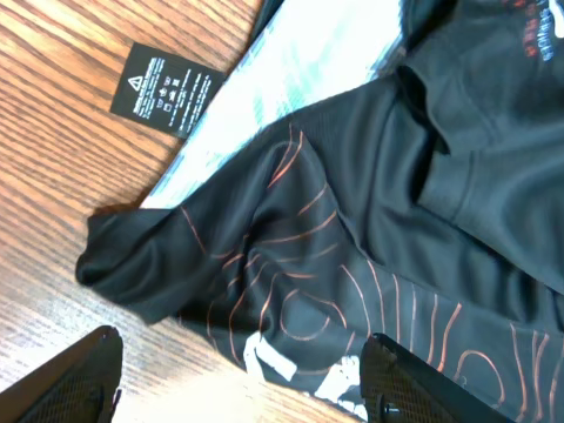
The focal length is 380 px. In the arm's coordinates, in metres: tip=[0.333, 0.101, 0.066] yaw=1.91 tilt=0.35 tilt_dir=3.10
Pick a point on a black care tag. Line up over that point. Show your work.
Black care tag: at (168, 87)
Spot straight below the gripper: (219, 268)
Error right in the image ≈ -0.021 m
Error up in the image ≈ 0.075 m
Image right, in the arm's axes = (cos(yaw), sin(yaw)) = (cos(1.91), sin(1.91)) = (-0.333, 0.943)
Image up, in the arm's axes = (-sin(yaw), cos(yaw)) = (-0.943, -0.333)
Move = error right × image right + error up × image up = -0.021 × (-0.333, 0.943) + 0.075 × (-0.943, -0.333) = (-0.064, -0.045) m
Target = tip + move = (0.333, 0.101) + (-0.064, -0.045) = (0.269, 0.056) m
Distance to move = √((-0.064)² + (-0.045)²) = 0.078 m
Lined up before moving (within 0.02 m)? 0.078 ≥ 0.02, so no
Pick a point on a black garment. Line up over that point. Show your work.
Black garment: at (405, 217)
Spot straight below the gripper: (219, 268)
Error right in the image ≈ 0.086 m
Error up in the image ≈ 0.021 m
Image right, in the arm's axes = (cos(yaw), sin(yaw)) = (cos(1.91), sin(1.91)) = (-0.333, 0.943)
Image up, in the arm's axes = (-sin(yaw), cos(yaw)) = (-0.943, -0.333)
Move = error right × image right + error up × image up = 0.086 × (-0.333, 0.943) + 0.021 × (-0.943, -0.333) = (-0.048, 0.074) m
Target = tip + move = (0.333, 0.101) + (-0.048, 0.074) = (0.285, 0.175) m
Distance to move = √((-0.048)² + 0.074²) = 0.088 m
Lined up before moving (within 0.02 m)? 0.088 ≥ 0.02, so no
